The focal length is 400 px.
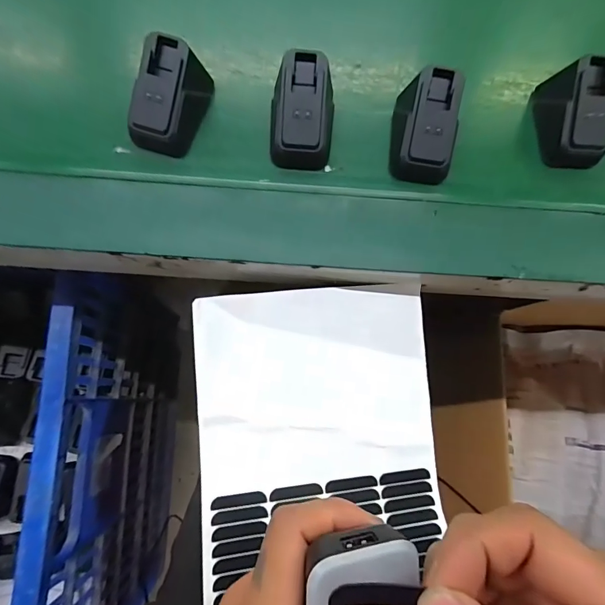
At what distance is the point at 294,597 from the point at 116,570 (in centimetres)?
45.6

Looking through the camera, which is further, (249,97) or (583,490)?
(583,490)

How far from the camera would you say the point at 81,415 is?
39.5cm

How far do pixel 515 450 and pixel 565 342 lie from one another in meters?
0.224

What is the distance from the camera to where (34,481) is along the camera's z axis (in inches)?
12.31

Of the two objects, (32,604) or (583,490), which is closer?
(32,604)

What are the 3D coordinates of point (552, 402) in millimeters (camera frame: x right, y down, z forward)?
(398, 159, 632)

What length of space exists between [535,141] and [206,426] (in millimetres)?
322

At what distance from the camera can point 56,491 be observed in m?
0.323

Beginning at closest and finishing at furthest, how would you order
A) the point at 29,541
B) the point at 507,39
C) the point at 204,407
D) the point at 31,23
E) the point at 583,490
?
the point at 204,407 < the point at 29,541 < the point at 583,490 < the point at 31,23 < the point at 507,39

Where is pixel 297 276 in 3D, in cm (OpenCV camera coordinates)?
(-0.4, -1.9, 29.2)

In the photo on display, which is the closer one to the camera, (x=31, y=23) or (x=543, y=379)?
(x=543, y=379)

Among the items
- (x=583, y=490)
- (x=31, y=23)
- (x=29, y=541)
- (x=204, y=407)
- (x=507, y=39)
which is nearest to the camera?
(x=204, y=407)

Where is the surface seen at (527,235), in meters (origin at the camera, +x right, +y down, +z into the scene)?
(0.157, -0.047, 0.278)

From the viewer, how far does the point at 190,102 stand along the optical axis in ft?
0.898

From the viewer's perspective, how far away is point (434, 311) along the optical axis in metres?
0.642

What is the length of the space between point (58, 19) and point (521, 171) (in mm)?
1034

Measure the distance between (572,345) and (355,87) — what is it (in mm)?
637

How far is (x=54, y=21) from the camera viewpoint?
2.819ft

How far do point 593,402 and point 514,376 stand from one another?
0.450 ft

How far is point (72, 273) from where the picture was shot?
1.179ft

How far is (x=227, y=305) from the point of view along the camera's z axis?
0.908ft

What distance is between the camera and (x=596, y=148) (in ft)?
0.920
